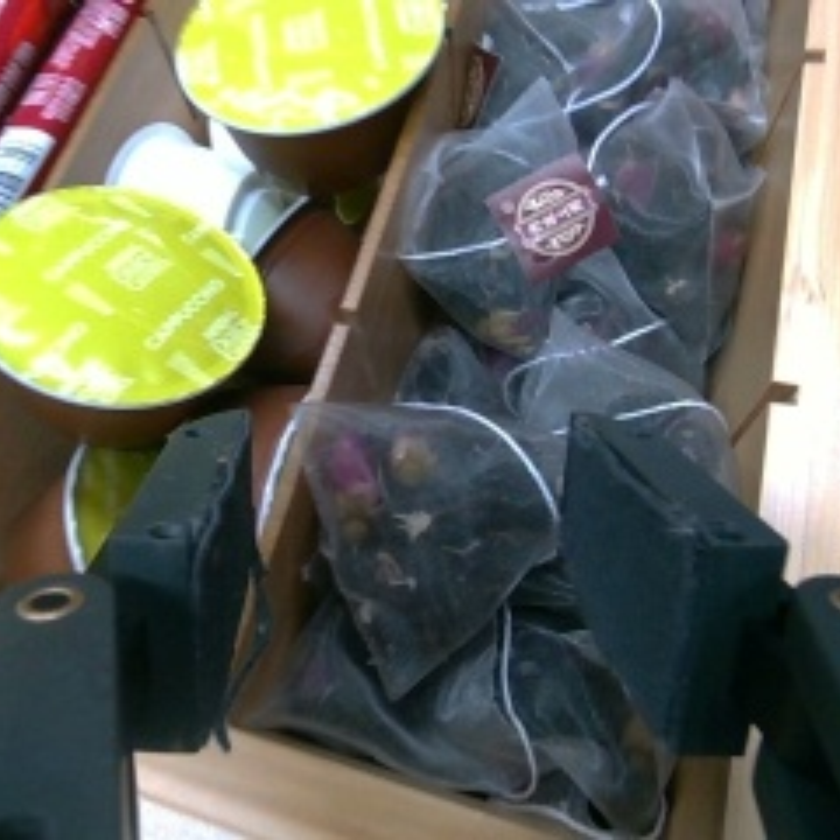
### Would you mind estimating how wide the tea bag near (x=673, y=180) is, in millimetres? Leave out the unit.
32

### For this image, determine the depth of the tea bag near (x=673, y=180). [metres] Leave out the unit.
0.143

